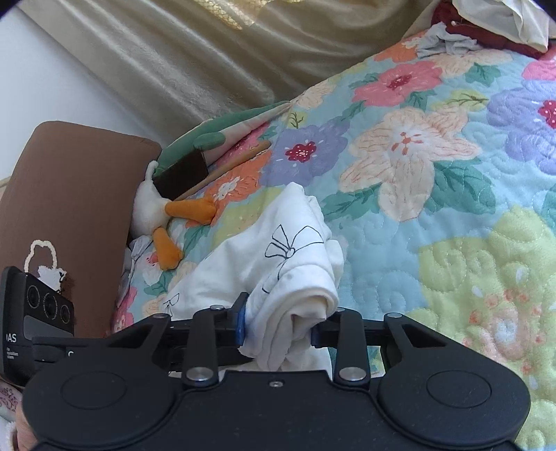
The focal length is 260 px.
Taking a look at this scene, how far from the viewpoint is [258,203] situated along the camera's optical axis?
35.1 cm

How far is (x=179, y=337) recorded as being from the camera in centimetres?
8.5

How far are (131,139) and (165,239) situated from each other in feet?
1.111

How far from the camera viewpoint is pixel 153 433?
37mm

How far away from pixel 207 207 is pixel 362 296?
0.303 meters

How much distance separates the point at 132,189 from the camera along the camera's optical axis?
1.711 feet

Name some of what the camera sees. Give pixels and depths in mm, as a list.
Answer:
- plush duck (163, 215): 501 mm
- beige curtain (209, 62): 696 mm
- brown cushion (66, 208): 378 mm

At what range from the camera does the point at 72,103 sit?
67.8 centimetres

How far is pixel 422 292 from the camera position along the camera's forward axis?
0.475ft

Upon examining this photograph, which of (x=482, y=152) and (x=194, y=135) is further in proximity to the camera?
(x=194, y=135)

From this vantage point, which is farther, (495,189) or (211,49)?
(211,49)

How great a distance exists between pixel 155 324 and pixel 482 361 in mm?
107

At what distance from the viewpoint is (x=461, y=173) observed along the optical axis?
0.164m

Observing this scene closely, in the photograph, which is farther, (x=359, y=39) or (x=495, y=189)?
(x=359, y=39)

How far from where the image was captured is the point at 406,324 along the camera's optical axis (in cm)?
8.0

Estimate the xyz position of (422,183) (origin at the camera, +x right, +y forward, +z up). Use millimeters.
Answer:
(124, 190, 49)

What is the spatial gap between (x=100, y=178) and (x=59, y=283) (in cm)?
25.2

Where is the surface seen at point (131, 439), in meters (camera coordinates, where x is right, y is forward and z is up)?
(-0.028, 0.033, -0.038)
